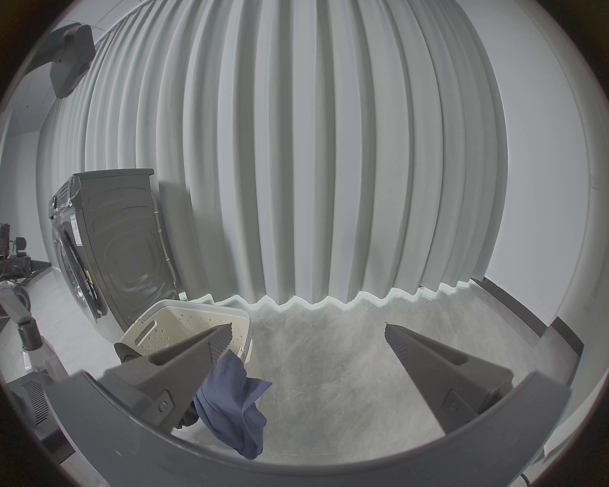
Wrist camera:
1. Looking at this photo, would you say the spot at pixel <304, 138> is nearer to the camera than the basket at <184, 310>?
no
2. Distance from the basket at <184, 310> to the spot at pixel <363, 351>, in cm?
75.5 centimetres
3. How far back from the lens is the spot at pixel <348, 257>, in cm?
86.3 centimetres
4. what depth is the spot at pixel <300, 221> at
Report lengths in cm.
83.4 centimetres
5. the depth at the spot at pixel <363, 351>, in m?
0.649 metres
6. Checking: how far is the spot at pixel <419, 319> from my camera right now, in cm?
78.7 centimetres
